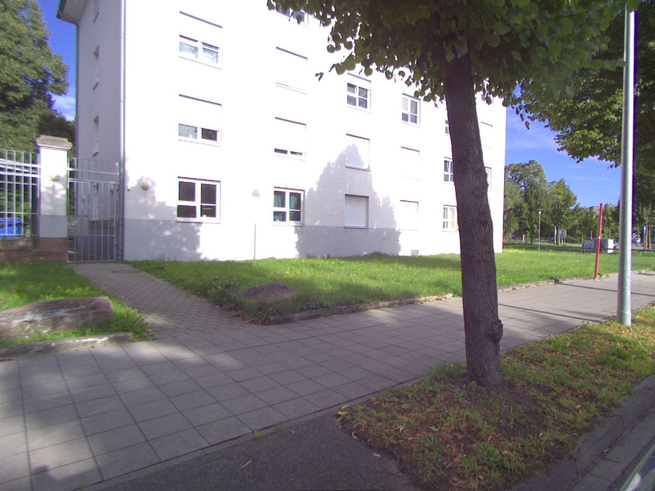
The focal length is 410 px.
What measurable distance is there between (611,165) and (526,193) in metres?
53.9

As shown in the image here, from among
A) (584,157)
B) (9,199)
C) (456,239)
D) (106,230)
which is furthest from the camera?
(456,239)

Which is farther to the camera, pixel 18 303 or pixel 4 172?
pixel 4 172

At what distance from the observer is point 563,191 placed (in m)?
66.2

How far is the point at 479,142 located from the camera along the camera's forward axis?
3.46 m

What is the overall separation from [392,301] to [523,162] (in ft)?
222

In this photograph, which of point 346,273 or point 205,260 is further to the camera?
point 205,260

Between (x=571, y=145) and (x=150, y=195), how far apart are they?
12.5 meters

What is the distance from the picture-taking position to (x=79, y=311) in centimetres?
507

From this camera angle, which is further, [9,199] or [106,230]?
[9,199]

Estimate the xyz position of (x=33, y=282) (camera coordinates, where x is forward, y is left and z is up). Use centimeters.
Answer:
(768, 537, -65)

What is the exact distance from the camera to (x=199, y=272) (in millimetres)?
10452

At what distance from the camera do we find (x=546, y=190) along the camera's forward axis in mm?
57598

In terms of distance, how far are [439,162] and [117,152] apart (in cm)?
1618

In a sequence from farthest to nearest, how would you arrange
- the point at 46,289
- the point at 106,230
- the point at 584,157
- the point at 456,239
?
the point at 456,239 > the point at 106,230 > the point at 584,157 > the point at 46,289

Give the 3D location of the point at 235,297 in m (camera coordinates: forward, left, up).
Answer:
(7.03, 1.57, -0.86)

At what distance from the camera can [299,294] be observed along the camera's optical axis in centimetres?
665

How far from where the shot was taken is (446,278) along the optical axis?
1046 cm

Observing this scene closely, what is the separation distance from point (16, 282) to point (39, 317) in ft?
13.8

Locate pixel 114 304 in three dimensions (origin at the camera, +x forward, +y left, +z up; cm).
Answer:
(597, 304, -81)

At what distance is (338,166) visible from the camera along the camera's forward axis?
59.9 feet

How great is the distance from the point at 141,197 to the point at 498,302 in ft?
36.4

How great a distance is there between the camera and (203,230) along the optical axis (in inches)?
575
